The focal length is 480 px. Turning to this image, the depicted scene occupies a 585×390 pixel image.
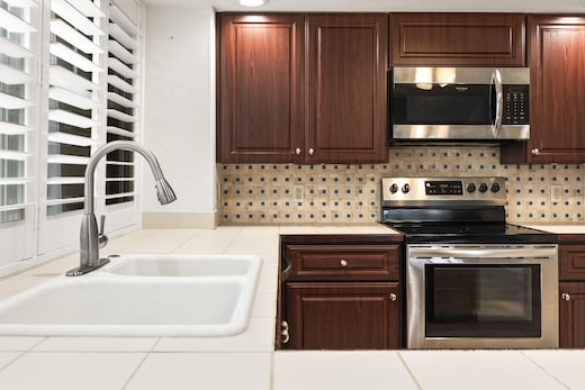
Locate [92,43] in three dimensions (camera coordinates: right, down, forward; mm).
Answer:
(-774, -589, 1794)

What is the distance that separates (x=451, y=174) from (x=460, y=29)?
865 mm

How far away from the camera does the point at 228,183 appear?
2962mm

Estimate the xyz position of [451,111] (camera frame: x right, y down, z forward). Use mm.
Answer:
(871, -458, 2663)

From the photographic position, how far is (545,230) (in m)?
2.57

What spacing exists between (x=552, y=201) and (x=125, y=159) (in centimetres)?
261

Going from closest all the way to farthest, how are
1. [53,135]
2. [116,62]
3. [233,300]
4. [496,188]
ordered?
[233,300], [53,135], [116,62], [496,188]

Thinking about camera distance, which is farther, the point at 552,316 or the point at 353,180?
the point at 353,180

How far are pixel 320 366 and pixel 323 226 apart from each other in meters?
2.10

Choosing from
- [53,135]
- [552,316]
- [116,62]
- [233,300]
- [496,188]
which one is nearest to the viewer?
[233,300]

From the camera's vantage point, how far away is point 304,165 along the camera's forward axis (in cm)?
296

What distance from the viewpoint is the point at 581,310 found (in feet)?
8.22

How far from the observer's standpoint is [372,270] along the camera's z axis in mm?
2421

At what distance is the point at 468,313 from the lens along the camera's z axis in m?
2.41

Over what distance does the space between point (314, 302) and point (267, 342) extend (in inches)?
64.0

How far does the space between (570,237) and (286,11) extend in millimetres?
1898

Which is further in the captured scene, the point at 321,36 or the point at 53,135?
the point at 321,36

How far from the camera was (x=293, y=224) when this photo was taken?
115 inches

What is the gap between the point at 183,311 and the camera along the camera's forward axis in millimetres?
1283

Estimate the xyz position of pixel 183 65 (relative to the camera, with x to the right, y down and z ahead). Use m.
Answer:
(-0.60, -0.71, 2.58)

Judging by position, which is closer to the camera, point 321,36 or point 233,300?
point 233,300

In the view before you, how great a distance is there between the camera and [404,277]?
2423 millimetres

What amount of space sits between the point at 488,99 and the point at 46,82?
2229 mm
